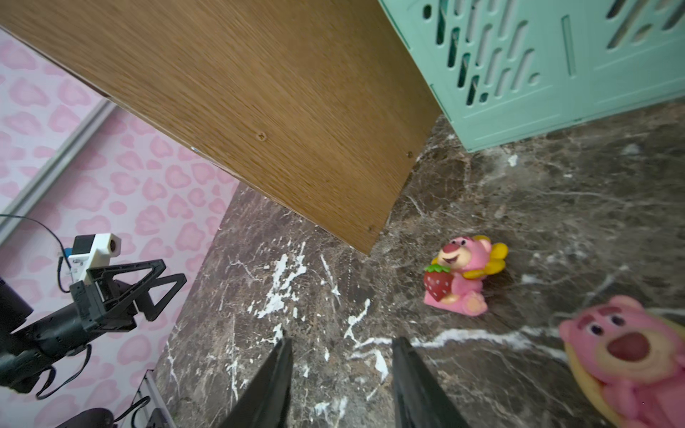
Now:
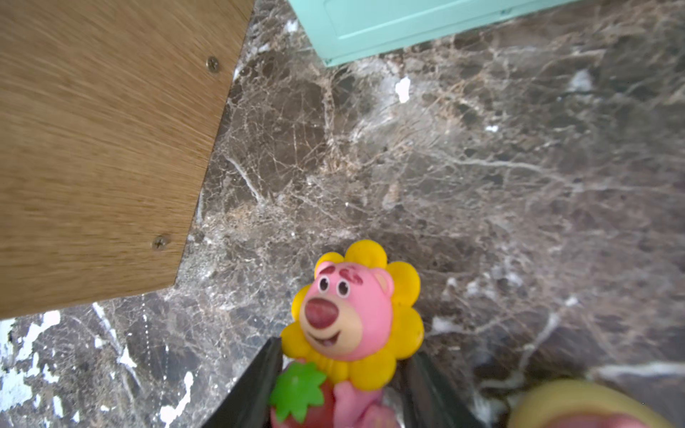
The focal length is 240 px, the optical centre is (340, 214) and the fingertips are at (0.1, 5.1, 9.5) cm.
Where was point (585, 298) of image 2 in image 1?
[635, 266]
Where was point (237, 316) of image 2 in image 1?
[400, 271]
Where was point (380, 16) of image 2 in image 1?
[497, 129]
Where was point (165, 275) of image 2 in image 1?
[366, 247]
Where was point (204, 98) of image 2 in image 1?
[403, 168]
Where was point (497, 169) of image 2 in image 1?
[571, 196]
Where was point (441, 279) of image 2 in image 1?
[529, 254]
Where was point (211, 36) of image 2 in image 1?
[411, 143]
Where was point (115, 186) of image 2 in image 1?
[366, 197]
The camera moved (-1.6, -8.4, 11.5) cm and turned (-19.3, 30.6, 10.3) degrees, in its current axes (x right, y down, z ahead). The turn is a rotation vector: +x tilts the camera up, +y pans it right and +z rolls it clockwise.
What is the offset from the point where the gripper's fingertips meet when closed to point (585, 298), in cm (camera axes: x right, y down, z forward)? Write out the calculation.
Match in image 1: (635, 266)
Lens distortion: small
With the camera's turn undone = (635, 266) rotated by (19.3, -30.6, -10.3) degrees = (428, 152)
Disparity in x = 428 - 585 = -157 px
Pixels from centre = 428 - 340 = 88 px
Depth = (focal length * move right - pixels from centre * move ahead) / disparity = (240 * (-1.6) - 88 * 11.5) / (-157) = (-384 - 1012) / (-157) = -1396 / (-157) = 8.9 cm
Right of the camera: about 9.2 cm
Down from the camera: about 2.9 cm
Offset = (right, down, depth) - fingertips = (9.2, 2.9, 8.9) - (0.1, 5.1, 9.5) = (9.1, -2.2, -0.6) cm
Would closing now pinch that exact spot? no
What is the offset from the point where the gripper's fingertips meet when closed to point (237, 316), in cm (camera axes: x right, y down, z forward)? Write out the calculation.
Match in image 1: (400, 271)
Lens distortion: small
With the camera's turn undone = (400, 271) rotated by (19.3, -30.6, -10.3) degrees = (270, 188)
Disparity in y = 188 - 316 = -128 px
Pixels from centre = 188 - 214 = -26 px
Depth = (focal length * move down - pixels from centre * move ahead) / disparity = (240 * (-8.4) - (-26) * 11.5) / (-128) = (-2016 - (-299)) / (-128) = -1717 / (-128) = 13.4 cm
Right of the camera: about -5.7 cm
Down from the camera: about 5.3 cm
Offset = (right, down, depth) - fingertips = (-5.7, 5.3, 13.4) - (0.1, 5.1, 9.5) = (-5.8, 0.2, 3.9) cm
Would closing now pinch that exact spot? no
